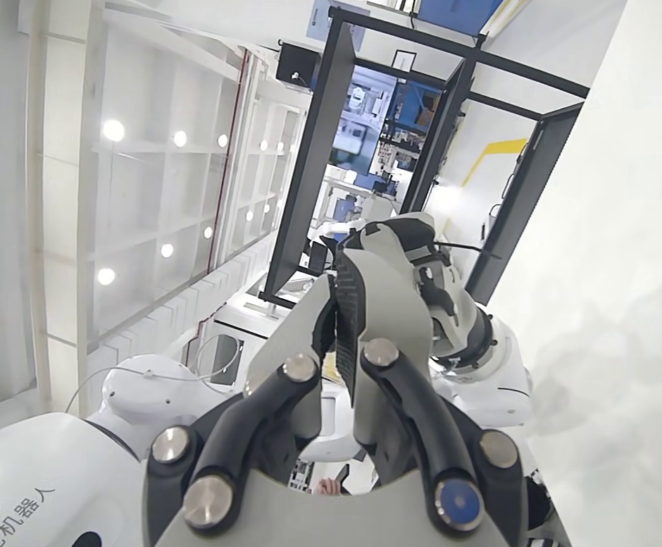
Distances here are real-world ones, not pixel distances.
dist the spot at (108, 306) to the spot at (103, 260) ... 0.52 m.
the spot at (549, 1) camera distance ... 2.10 m.
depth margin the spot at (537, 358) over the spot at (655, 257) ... 0.14 m.
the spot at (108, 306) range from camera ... 3.53 m.
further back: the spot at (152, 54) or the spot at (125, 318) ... The spot at (125, 318).
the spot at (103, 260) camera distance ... 3.28 m.
